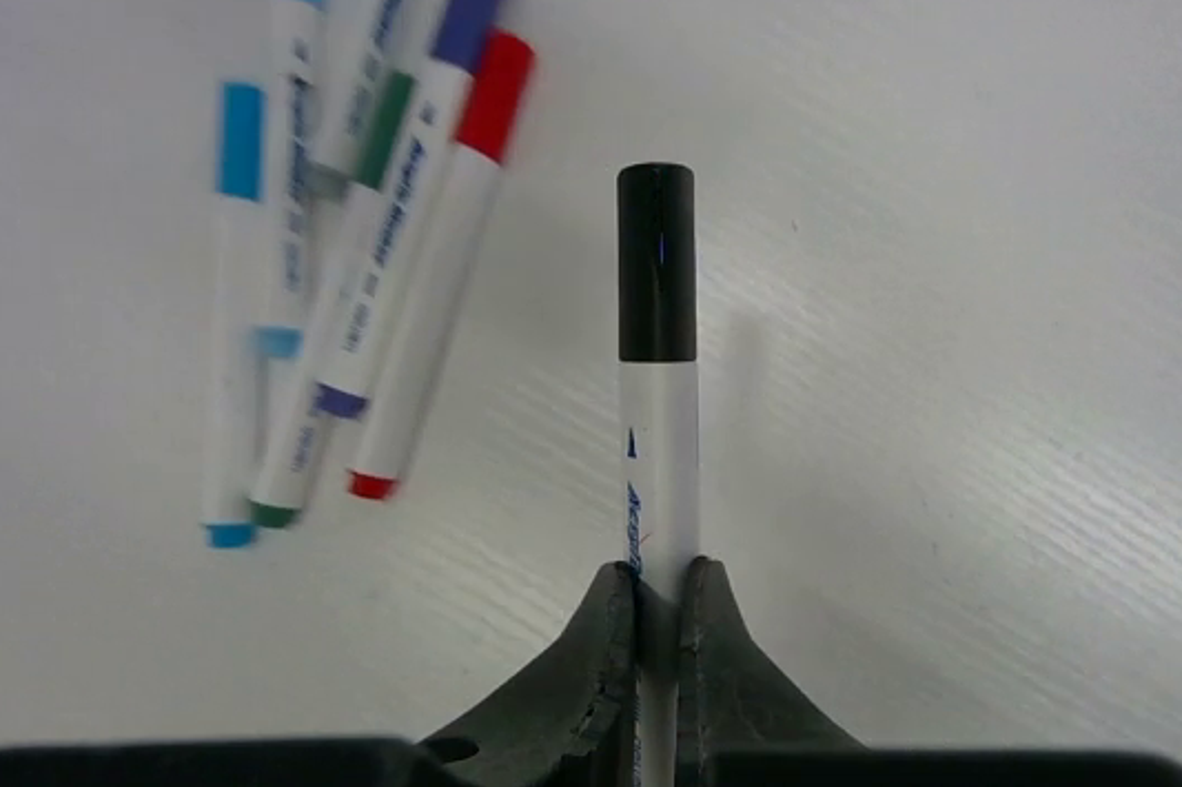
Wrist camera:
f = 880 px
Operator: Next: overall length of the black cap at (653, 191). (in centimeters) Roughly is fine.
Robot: About 3 centimeters
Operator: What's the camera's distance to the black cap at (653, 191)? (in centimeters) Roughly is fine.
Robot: About 13 centimeters
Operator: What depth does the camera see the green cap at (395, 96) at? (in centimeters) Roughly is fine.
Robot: About 22 centimeters
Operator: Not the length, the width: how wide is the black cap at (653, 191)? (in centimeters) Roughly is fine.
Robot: About 1 centimeter
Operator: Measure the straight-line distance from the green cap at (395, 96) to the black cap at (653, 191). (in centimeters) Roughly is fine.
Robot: About 12 centimeters
